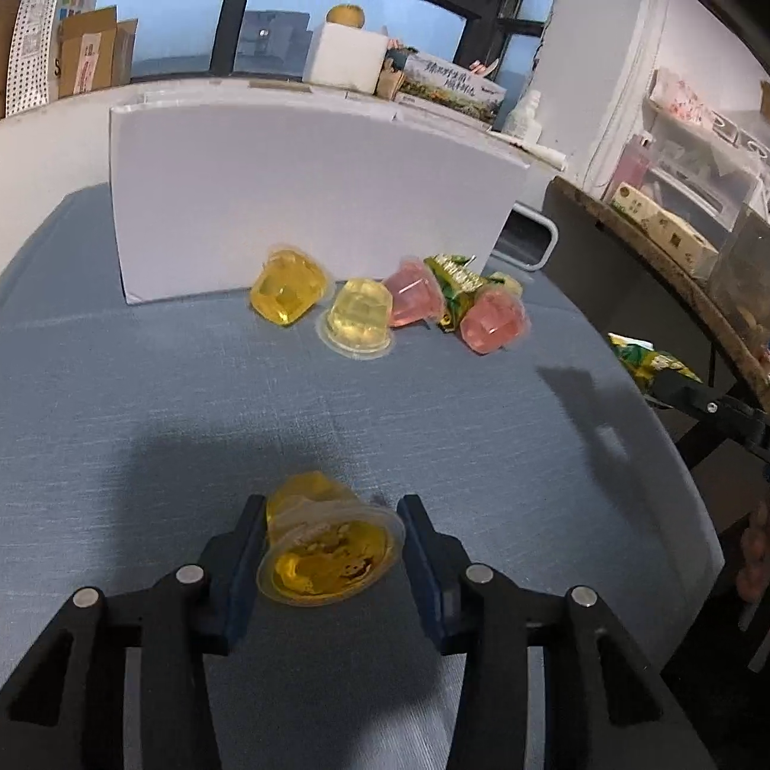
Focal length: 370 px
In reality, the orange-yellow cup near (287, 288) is 3.5 cm wide.
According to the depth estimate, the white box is 17.8 cm from the camera.
